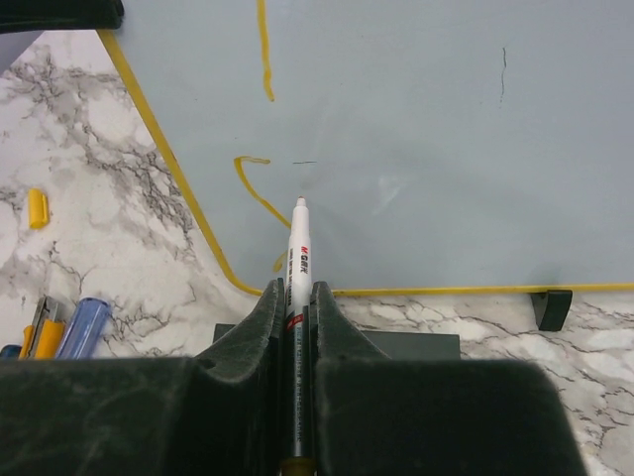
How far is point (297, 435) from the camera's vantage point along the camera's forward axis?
3.35 inches

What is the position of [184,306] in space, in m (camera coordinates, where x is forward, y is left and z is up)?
(0.299, 0.105, -0.051)

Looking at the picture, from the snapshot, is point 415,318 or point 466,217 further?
point 415,318

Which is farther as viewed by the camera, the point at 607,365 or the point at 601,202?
the point at 607,365

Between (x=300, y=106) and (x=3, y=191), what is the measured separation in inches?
14.73

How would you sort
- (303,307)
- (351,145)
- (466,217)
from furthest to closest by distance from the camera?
(466,217)
(351,145)
(303,307)

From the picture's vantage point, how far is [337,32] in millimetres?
153

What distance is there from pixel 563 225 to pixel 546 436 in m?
0.208

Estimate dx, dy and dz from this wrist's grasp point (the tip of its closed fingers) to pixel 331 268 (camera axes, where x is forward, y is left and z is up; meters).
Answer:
(0.095, -0.013, 0.002)

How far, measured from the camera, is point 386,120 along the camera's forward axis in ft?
0.572

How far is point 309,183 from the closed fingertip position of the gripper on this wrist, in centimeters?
7.2

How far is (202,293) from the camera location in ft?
0.987

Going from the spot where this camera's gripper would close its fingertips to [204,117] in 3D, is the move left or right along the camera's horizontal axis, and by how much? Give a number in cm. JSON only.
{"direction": "left", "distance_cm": 4.8}

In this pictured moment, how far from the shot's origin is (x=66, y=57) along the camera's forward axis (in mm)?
450

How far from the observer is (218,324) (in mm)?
265

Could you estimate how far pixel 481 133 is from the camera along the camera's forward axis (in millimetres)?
172

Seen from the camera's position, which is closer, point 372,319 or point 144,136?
point 372,319

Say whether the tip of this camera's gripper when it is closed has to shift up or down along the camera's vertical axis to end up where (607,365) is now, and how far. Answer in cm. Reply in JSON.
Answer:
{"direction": "down", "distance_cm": 5.5}

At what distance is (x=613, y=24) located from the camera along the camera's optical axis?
136 millimetres

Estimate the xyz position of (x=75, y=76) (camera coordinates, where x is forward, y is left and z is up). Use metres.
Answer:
(0.433, 0.276, 0.185)

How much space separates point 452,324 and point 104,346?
260 mm

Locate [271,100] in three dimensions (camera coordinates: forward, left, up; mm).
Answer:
(174, 22, 63)

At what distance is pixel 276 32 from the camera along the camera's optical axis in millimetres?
155

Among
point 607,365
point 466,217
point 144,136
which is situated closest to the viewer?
point 466,217

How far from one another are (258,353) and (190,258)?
25.2 cm

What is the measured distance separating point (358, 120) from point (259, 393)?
0.139m

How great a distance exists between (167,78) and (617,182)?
21.3 cm
